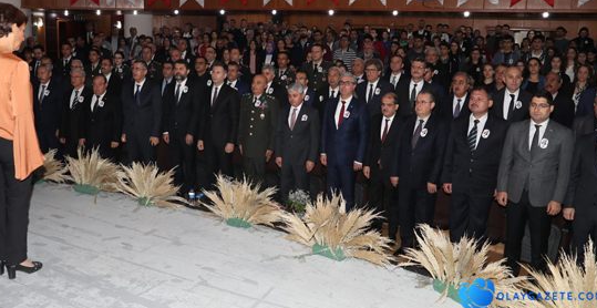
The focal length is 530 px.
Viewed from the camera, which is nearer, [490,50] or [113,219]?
[113,219]

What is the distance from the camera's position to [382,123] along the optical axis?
4.79 metres

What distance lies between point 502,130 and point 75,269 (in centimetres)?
312

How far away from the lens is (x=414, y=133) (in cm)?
439

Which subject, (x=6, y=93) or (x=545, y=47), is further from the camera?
(x=545, y=47)

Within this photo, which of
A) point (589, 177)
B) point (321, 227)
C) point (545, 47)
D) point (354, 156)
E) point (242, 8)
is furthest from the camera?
point (242, 8)

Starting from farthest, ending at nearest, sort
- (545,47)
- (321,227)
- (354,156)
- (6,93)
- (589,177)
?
(545,47)
(354,156)
(589,177)
(321,227)
(6,93)

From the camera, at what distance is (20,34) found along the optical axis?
8.55ft

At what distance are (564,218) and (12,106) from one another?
12.5 feet

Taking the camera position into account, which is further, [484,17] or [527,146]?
[484,17]

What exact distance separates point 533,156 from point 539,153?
0.05 metres

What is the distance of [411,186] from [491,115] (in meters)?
0.83

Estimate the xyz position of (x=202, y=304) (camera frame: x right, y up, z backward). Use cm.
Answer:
(-45, -70, -247)

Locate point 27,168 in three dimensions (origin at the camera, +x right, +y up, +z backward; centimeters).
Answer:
(-134, -7, -258)

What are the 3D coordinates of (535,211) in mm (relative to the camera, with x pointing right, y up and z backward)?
(1684, -405, -3843)

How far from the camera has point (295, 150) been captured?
502 cm

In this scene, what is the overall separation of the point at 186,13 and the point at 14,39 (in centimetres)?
1283

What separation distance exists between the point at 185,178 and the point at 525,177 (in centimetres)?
356

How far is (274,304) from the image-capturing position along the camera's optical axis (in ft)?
8.23

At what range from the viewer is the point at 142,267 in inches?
110

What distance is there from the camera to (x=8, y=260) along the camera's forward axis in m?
2.63

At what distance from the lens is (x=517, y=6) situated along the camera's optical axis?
10405 millimetres

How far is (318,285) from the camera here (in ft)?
8.91
